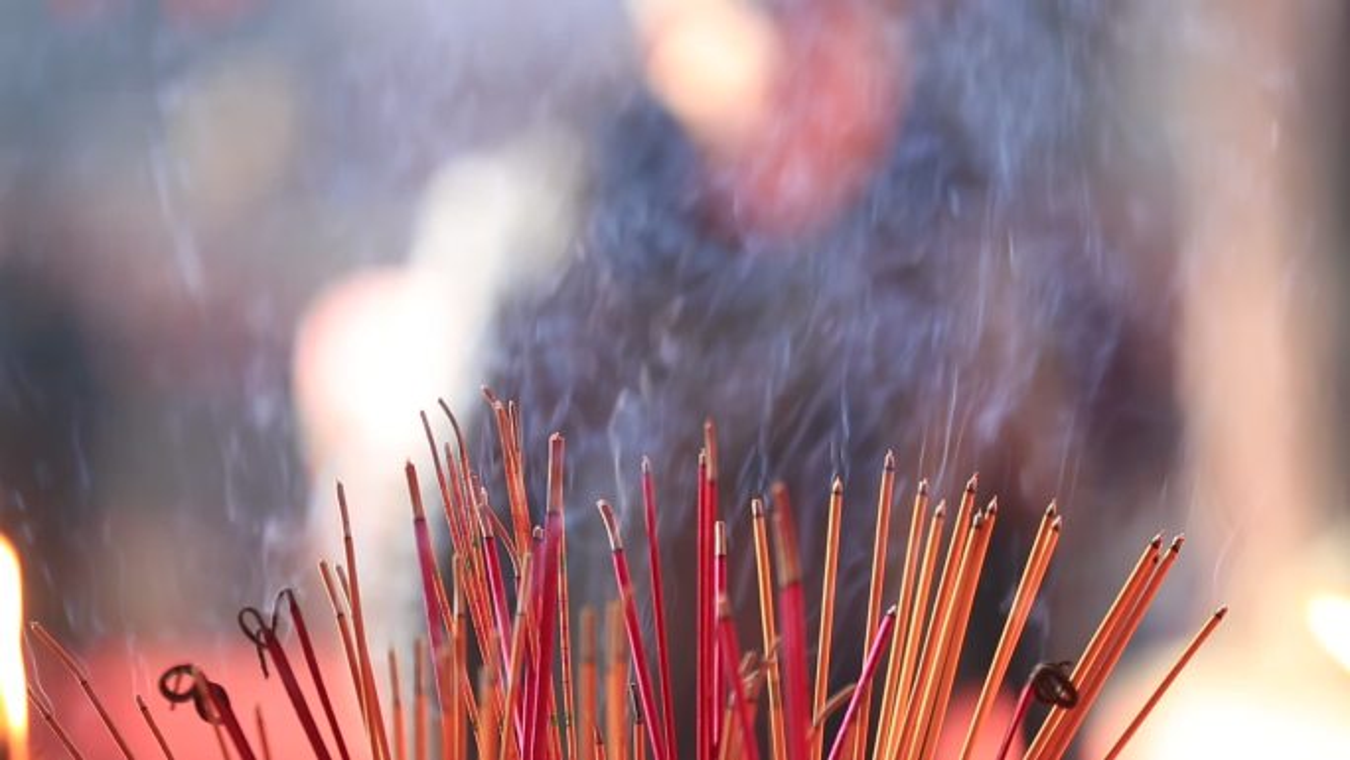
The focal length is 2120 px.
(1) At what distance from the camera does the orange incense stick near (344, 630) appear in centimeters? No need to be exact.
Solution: 92 cm
